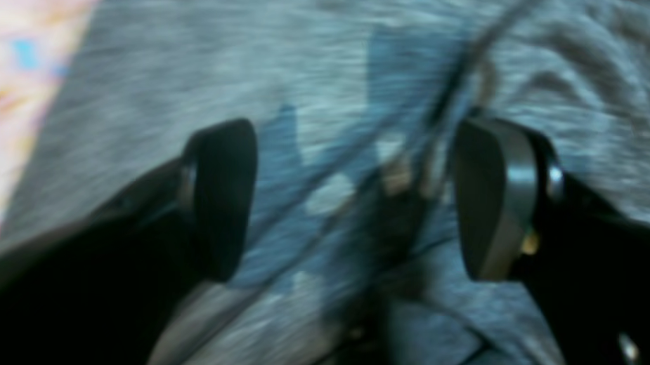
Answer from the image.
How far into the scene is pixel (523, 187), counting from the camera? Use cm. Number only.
7.3

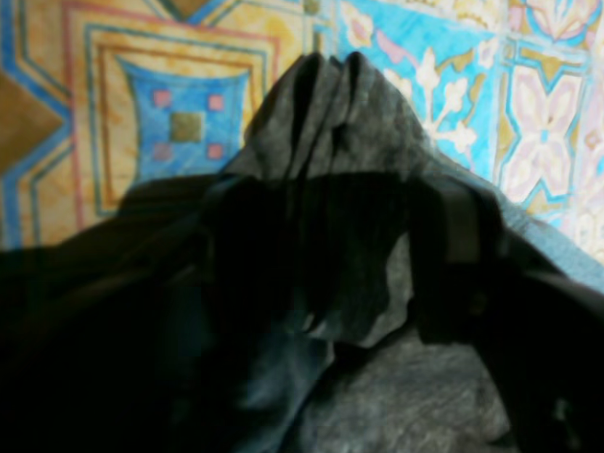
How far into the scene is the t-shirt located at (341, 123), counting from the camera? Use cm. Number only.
11.9

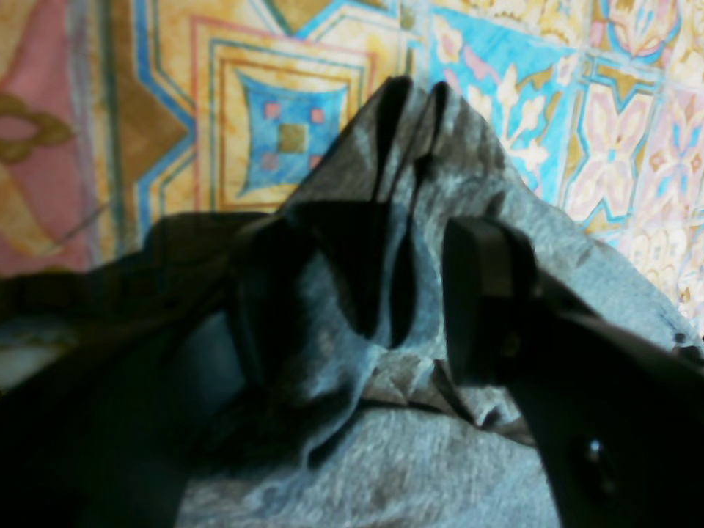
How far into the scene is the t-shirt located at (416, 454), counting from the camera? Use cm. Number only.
13.4

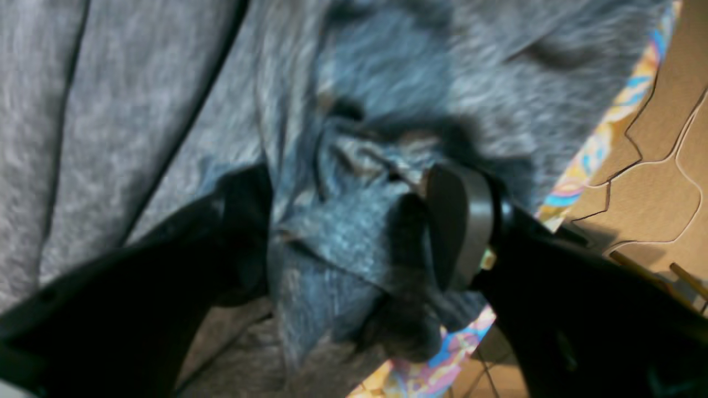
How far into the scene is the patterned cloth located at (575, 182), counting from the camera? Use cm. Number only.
15.3

